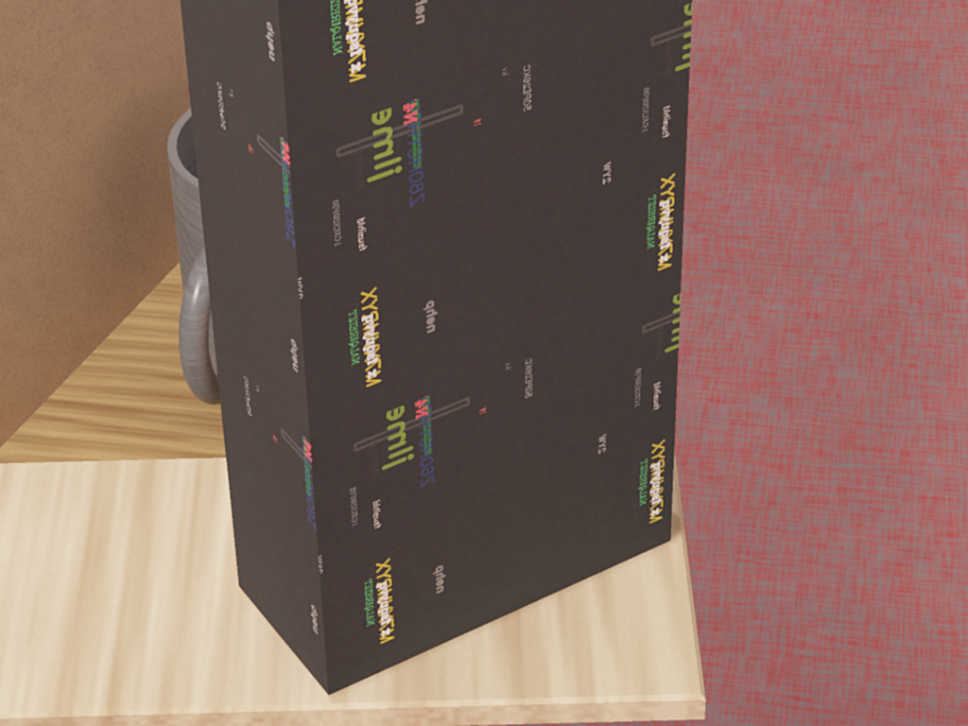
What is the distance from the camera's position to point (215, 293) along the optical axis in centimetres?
54.1

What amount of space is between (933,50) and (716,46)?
207mm

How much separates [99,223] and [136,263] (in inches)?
1.40

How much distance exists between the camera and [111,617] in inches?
23.21

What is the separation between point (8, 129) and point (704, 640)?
1.09 metres

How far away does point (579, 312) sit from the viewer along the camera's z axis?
21.52 inches

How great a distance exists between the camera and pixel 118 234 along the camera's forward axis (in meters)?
0.93

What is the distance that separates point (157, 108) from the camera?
93.3cm

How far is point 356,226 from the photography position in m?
0.50

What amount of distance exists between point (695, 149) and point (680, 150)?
5.978 feet

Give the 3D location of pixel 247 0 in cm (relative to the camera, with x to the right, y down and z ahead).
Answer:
(-4.3, -6.6, 47.2)

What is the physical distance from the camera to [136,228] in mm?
942

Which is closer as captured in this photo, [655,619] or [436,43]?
[436,43]

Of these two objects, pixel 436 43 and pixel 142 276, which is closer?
pixel 436 43

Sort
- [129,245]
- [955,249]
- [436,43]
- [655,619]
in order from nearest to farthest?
[436,43], [655,619], [129,245], [955,249]

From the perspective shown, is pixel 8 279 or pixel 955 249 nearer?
pixel 8 279

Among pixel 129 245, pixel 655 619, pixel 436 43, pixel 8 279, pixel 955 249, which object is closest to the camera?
pixel 436 43

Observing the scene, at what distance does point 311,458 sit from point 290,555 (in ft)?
0.13

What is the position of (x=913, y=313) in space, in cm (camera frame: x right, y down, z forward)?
(35.7, -4.1, 215.0)

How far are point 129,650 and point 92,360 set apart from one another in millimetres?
363

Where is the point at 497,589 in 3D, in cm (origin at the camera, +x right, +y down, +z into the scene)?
(0.3, 5.1, 58.0)

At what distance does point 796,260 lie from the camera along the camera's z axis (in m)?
2.21

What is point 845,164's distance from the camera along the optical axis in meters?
2.32
